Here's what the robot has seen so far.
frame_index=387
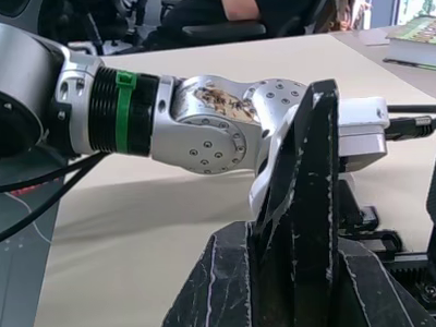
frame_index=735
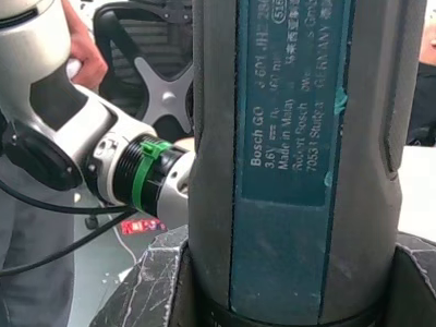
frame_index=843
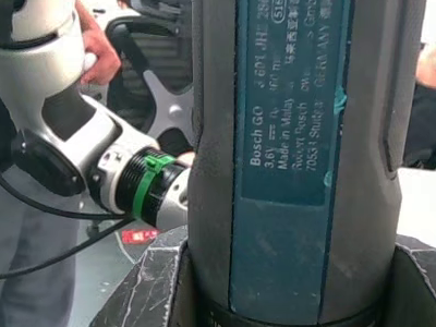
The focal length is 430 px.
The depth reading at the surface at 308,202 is 0.064 m.
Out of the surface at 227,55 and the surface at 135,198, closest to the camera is the surface at 227,55.
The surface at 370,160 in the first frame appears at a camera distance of 0.193 m.
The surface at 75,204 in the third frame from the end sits 0.347 m from the camera.
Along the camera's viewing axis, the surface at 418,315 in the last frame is 0.066 m out.
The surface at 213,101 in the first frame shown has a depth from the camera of 0.281 m.
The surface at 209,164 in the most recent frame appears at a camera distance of 0.069 m.
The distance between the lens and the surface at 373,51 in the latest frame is 0.060 m.
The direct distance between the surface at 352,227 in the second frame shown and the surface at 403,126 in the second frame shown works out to 0.018 m.
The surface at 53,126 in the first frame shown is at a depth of 0.277 m.
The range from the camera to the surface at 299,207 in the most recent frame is 0.065 m.
